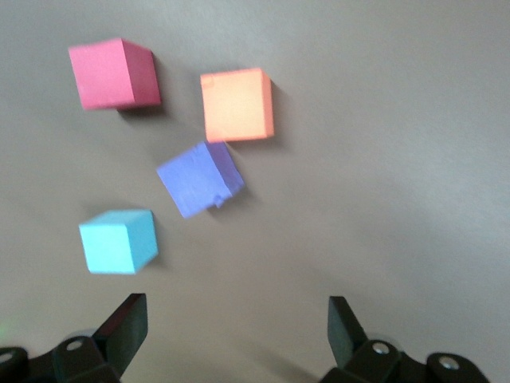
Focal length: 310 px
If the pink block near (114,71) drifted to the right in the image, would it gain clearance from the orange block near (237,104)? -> No
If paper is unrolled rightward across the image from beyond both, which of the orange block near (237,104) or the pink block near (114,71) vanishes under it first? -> The pink block
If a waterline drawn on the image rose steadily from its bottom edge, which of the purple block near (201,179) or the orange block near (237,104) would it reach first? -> The purple block
